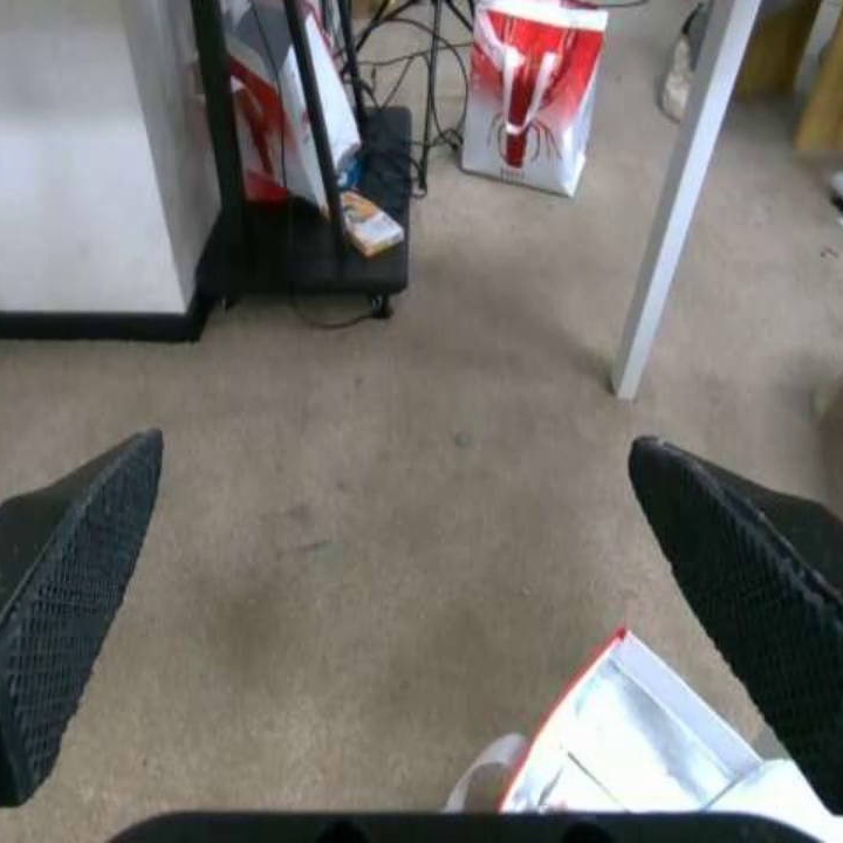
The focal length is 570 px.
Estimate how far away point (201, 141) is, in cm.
113.0
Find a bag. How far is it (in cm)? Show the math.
Location: (536, 48)
Edges: (469, 82), (592, 101)
Span in pixels = sqrt((592 - 469)^2 + (101 - 82)^2) = 124 px
Actual span ≈ 28.2 cm
Distance from the camera = focal length * actual span / span in pixels = 570 * 28.2 / 124 = 129.6 cm
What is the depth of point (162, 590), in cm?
77.8
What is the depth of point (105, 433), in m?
0.955
